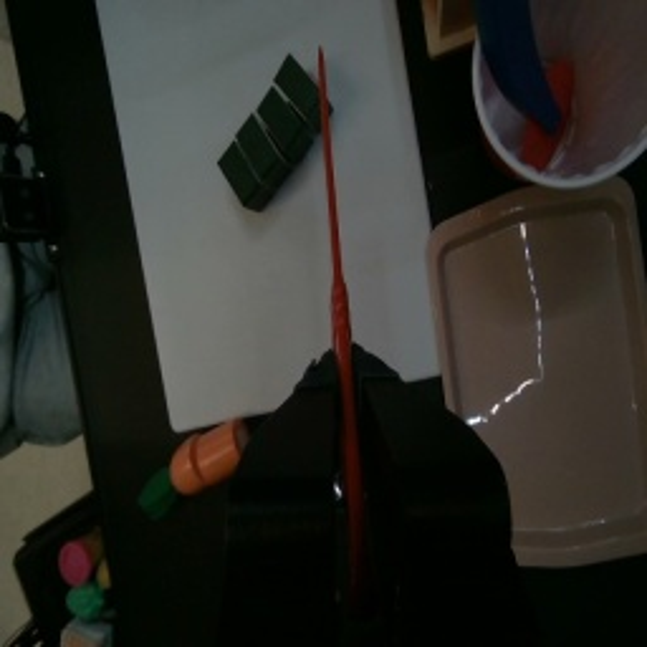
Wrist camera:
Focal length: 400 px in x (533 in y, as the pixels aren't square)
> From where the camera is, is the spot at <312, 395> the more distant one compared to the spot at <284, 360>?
no
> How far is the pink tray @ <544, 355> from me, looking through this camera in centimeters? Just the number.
31.1
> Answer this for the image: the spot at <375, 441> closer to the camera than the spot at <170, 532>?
yes
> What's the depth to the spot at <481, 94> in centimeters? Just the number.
22.0
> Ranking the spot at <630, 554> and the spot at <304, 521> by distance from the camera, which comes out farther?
spot at <630, 554>
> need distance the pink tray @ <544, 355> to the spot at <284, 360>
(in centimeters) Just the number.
21.8
